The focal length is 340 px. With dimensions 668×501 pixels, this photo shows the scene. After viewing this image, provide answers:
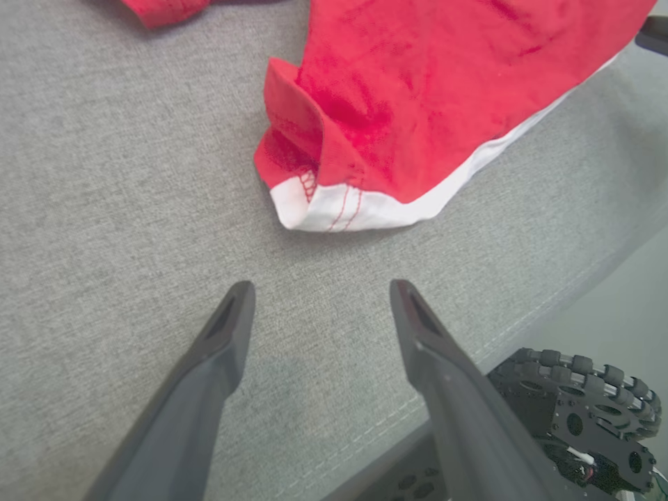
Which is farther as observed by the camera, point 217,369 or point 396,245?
point 396,245

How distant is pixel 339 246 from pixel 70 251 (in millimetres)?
96

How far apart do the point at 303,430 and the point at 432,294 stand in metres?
0.080

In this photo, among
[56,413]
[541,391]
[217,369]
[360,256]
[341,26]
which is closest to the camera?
[217,369]

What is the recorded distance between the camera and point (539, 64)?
0.564 feet

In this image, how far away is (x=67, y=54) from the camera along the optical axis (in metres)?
0.124

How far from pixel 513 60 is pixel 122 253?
0.192m

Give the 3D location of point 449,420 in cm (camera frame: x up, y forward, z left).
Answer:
(-3.3, 6.5, -2.3)

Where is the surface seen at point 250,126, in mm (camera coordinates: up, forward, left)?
(51, 142, 35)

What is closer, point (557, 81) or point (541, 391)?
point (557, 81)

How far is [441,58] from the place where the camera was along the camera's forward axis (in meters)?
0.156

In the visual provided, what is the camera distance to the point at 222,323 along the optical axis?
8.6 cm

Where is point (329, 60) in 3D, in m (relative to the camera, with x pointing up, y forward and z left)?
(0.066, 0.120, 0.002)

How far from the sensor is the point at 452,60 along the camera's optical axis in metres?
0.159

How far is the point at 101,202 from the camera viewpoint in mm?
115

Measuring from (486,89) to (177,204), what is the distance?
0.149 m

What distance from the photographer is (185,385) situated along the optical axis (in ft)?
0.222

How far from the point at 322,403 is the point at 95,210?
0.106m

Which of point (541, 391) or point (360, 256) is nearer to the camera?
point (360, 256)

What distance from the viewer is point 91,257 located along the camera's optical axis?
0.110 meters

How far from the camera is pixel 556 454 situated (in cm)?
37.0

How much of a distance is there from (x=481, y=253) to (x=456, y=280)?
2.2 centimetres

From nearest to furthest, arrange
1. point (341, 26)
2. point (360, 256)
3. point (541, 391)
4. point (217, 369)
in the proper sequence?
point (217, 369) → point (341, 26) → point (360, 256) → point (541, 391)
